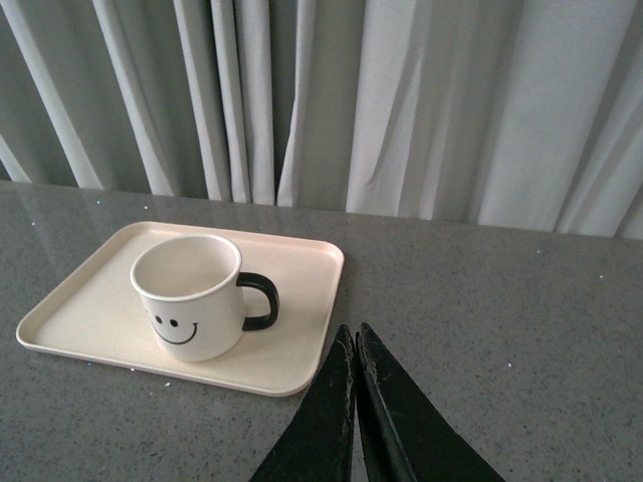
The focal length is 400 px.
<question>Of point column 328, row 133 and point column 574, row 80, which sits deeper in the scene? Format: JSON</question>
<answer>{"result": "point column 328, row 133"}</answer>
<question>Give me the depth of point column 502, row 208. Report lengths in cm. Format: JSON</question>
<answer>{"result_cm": 54.3}</answer>
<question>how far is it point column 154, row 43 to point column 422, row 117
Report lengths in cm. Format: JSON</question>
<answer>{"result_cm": 36.4}</answer>
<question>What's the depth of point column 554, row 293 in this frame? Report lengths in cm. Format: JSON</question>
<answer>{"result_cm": 45.1}</answer>
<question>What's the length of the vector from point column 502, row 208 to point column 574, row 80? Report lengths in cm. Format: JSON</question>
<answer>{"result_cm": 17.7}</answer>
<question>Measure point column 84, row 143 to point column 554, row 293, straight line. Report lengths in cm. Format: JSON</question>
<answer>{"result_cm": 67.7}</answer>
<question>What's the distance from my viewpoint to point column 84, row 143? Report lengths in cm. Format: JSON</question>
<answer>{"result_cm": 60.4}</answer>
